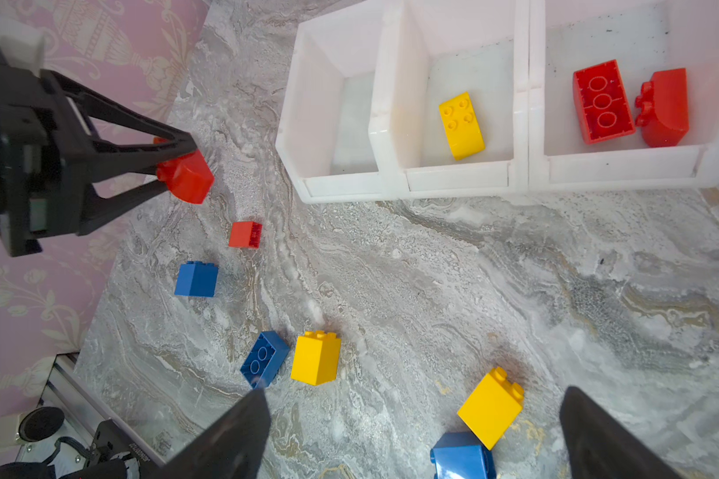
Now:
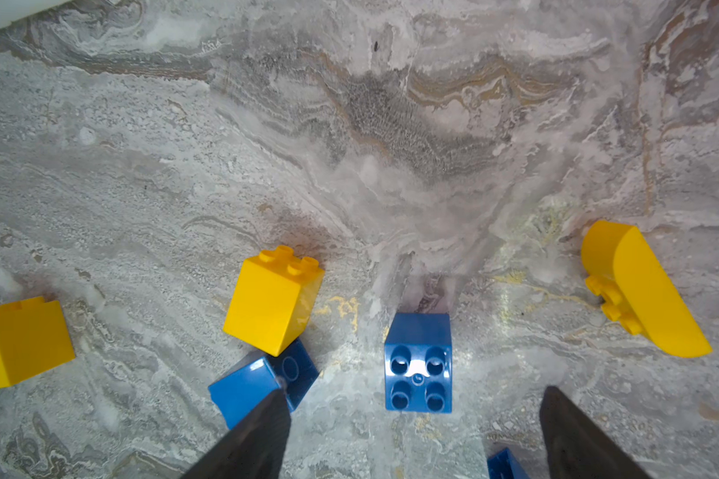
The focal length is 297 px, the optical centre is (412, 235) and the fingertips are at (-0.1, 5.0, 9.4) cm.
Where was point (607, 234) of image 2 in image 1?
out of view
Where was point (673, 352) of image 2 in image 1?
out of view
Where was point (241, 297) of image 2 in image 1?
[478, 398]
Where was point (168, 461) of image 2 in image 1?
out of view
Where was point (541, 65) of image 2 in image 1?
out of view
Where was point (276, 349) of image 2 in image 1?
[490, 446]
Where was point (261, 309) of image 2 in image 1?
[488, 412]
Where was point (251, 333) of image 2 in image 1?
[478, 426]
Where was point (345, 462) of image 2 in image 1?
out of view
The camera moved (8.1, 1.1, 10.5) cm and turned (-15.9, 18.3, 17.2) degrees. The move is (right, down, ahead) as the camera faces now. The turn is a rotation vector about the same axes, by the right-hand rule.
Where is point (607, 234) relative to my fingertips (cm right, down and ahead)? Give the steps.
In image 1: out of view, so can't triangulate
Depth ≈ 14.2 cm
Right of the camera = (x − centre x) × depth ÷ focal length = (607 − 412) × 14.2 ÷ 297 = 9.3 cm
Down from the camera = (y − centre y) × depth ÷ focal length = (234 − 235) × 14.2 ÷ 297 = 0.0 cm
Offset = (right, down, depth) − fingertips = (9.3, 0.0, 14.2) − (-0.1, 5.0, 9.4) = (9.4, -5.0, 4.8) cm
Is that point where the fingertips would close? no
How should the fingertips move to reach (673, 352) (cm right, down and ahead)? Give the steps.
In image 1: out of view, so can't triangulate
Depth ≈ 13.3 cm
Right of the camera ≈ 11.7 cm
Down from the camera ≈ 4.9 cm
Offset = (right, down, depth) − fingertips = (11.7, 4.9, 13.3) − (-0.1, 5.0, 9.4) = (11.8, -0.1, 3.9) cm
Is that point where the fingertips would close? no
